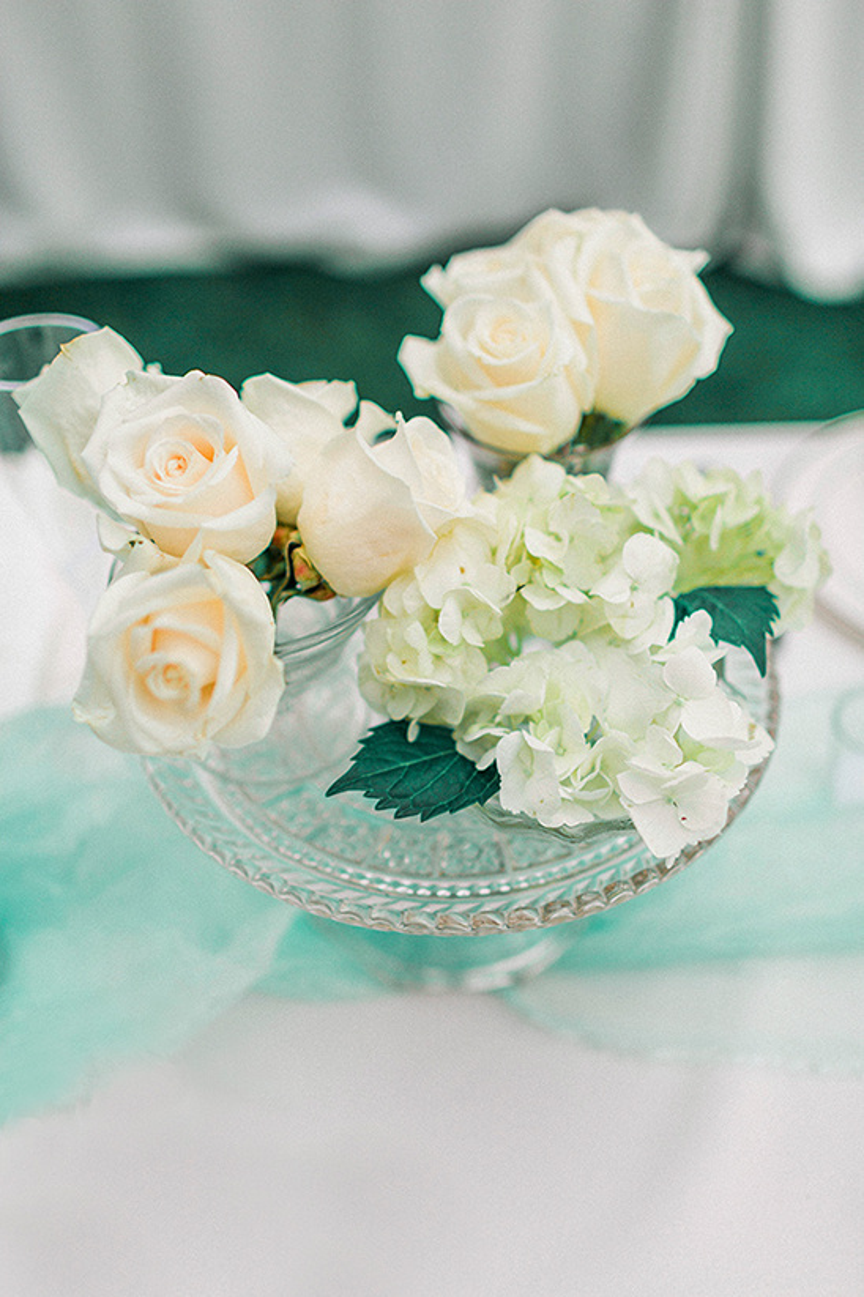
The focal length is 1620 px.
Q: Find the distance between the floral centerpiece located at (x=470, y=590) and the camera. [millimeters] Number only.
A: 556
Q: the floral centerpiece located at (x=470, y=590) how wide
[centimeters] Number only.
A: 26.8
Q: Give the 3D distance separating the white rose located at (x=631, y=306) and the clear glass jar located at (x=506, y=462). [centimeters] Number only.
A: 8.8
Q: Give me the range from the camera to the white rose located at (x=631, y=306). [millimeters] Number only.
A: 608
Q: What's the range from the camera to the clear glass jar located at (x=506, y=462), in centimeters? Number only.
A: 66.4
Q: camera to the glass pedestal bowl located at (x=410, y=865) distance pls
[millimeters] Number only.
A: 630
